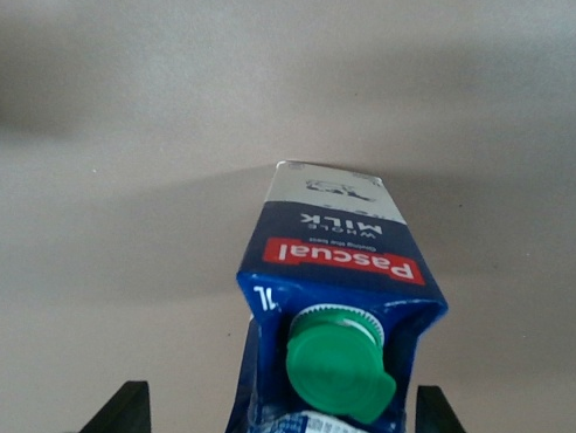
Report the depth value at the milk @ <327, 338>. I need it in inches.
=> 5.3 inches
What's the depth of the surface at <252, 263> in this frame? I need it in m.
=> 0.153 meters
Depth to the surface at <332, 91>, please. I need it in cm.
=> 30.7 centimeters
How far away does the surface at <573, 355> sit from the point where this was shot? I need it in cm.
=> 35.9 centimeters
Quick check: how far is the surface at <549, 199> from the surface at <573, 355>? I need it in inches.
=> 5.6 inches
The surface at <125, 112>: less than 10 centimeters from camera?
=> nope
